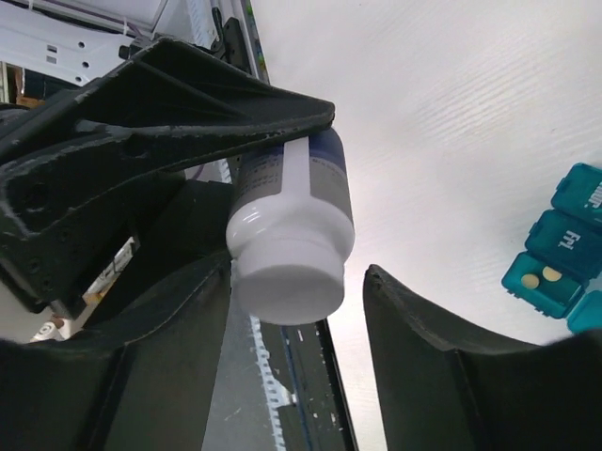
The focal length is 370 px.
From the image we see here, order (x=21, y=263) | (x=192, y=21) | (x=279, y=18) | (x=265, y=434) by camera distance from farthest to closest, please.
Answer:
1. (x=192, y=21)
2. (x=265, y=434)
3. (x=279, y=18)
4. (x=21, y=263)

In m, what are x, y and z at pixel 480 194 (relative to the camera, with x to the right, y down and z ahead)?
(0.129, -0.022, 0.265)

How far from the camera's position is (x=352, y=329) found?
0.364 m

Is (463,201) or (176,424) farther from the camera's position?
(463,201)

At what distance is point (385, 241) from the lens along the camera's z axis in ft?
1.083

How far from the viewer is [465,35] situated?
26.8 centimetres

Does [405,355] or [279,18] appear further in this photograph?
[279,18]

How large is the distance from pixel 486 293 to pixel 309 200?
7.73 inches

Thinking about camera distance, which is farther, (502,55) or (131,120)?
(502,55)

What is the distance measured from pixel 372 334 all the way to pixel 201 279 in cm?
6.3

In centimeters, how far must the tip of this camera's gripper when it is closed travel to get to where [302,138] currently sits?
5.4

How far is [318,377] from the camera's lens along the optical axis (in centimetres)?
40.3

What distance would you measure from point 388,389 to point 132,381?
0.072 meters

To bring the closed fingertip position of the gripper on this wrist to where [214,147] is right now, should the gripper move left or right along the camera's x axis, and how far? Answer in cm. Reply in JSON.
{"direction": "left", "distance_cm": 2.9}

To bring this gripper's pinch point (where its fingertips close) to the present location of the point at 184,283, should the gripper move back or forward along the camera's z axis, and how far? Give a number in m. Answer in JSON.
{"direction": "back", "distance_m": 0.034}

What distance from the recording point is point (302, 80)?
40.4 centimetres

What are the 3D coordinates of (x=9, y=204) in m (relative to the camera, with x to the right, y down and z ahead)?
(-0.076, -0.005, 0.095)

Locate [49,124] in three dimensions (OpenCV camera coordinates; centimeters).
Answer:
(-7.6, -3.0, 10.9)

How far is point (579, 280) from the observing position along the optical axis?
20.6cm

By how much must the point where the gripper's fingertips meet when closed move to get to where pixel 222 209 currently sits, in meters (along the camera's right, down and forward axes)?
(-0.039, -0.026, 0.044)

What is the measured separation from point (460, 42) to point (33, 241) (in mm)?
291

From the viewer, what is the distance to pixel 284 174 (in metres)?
0.137

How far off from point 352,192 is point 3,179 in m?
0.293

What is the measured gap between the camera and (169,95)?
14.6cm

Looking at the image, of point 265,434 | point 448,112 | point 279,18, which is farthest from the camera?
point 265,434

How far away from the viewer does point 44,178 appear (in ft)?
0.332

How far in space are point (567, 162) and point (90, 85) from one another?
0.256 m
